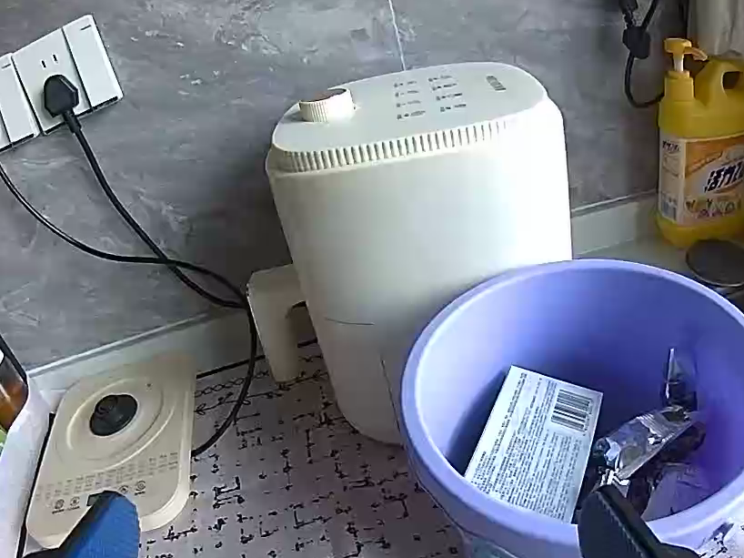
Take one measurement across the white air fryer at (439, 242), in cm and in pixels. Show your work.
Actual size: about 18.7 cm
Opposite edges: (301, 283), (569, 205)
Size in pixels = sqrt((569 - 301)^2 + (283 - 205)^2) = 279 px
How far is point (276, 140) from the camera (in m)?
0.347
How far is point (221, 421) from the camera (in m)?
0.532
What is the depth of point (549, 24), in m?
0.475
